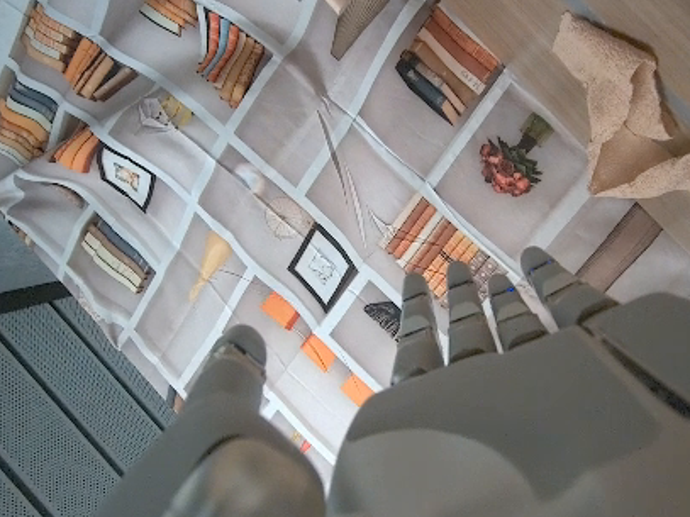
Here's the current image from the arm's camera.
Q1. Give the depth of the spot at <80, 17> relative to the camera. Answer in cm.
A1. roughly 80.1 cm

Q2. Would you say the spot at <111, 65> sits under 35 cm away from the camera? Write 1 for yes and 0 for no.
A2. 0

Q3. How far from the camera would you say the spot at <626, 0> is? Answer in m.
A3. roughly 0.215 m

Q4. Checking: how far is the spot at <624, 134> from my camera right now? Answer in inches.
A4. roughly 11.5 in

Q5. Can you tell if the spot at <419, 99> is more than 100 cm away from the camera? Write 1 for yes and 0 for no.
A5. 0

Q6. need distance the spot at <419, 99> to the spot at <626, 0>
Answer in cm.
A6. roughly 36.3 cm

